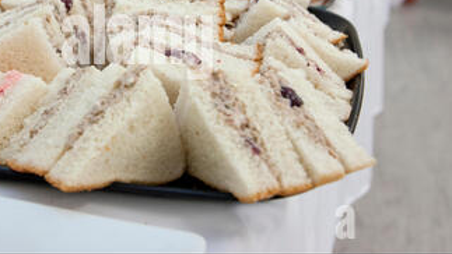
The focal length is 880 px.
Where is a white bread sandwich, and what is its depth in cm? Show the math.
Location: (111, 137)
Edge pixels: (16, 169), (172, 113)
Apparent span = sqrt((172 - 16)^2 + (169 - 113)^2) = 166 px
True span ≈ 9.7 cm
Distance = focal length * true span / apparent span = 880 * 9.7 / 166 = 51.4 cm
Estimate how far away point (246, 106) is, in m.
0.53
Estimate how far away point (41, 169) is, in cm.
49.8
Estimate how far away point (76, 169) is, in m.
0.49
